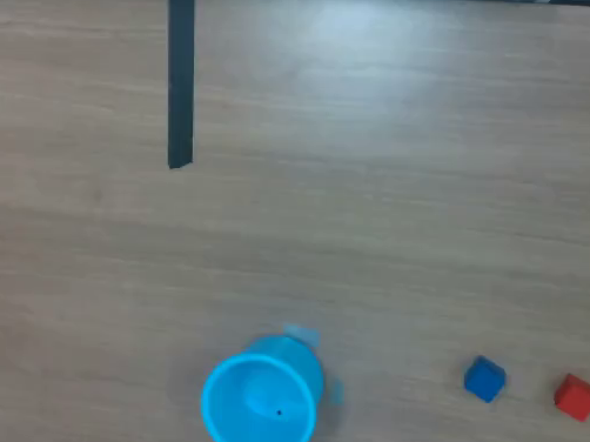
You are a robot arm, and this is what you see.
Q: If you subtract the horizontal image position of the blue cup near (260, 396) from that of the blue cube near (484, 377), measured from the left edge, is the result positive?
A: Yes.
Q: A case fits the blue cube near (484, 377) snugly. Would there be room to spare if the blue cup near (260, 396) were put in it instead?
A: No.
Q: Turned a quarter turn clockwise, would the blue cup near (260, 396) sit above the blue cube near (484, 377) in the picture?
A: Yes.
